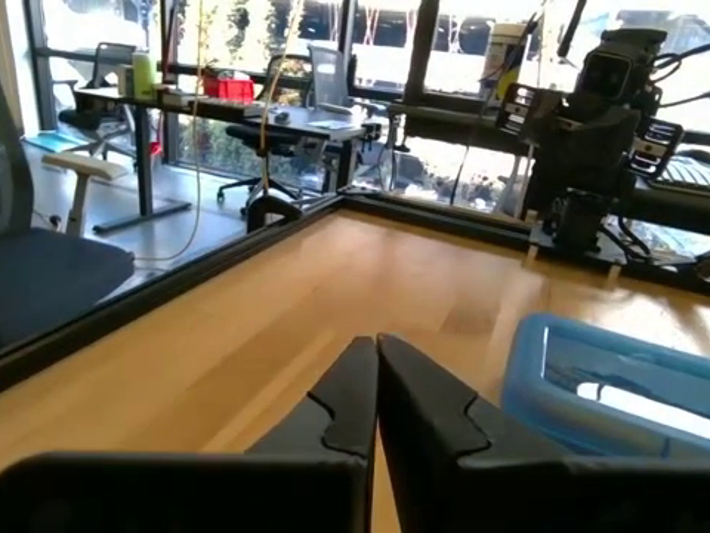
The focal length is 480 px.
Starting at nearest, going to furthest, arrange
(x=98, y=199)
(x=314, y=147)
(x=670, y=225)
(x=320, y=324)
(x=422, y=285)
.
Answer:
(x=320, y=324) < (x=422, y=285) < (x=670, y=225) < (x=314, y=147) < (x=98, y=199)

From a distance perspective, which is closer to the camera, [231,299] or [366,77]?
[231,299]

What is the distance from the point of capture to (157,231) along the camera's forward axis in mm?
2680

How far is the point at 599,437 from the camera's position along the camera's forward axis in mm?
292

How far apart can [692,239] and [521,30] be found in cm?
68.5

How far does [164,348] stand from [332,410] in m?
0.345

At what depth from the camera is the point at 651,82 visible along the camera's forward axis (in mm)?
558

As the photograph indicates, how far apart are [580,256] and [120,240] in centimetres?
240.6

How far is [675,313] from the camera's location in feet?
1.933

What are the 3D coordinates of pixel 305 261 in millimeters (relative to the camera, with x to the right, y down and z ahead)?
(-61, -6, 579)

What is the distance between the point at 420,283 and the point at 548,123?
0.759 ft

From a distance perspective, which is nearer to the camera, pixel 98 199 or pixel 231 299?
pixel 231 299

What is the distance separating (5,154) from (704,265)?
1.593m

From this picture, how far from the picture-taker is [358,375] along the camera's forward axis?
0.081 m

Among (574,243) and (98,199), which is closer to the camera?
(574,243)

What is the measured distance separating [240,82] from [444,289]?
7.011 feet

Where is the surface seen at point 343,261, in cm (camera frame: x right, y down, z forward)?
(-1.5, -0.6, 59.5)

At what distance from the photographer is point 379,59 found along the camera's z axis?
3109 mm

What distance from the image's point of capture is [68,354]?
34.8cm

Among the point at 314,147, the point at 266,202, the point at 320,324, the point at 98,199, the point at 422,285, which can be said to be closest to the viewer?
the point at 320,324

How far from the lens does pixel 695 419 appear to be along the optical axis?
0.384 m

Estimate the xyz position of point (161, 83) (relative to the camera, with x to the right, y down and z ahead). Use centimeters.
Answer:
(-100.2, -94.7, 241.0)

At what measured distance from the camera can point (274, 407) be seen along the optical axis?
33.1cm
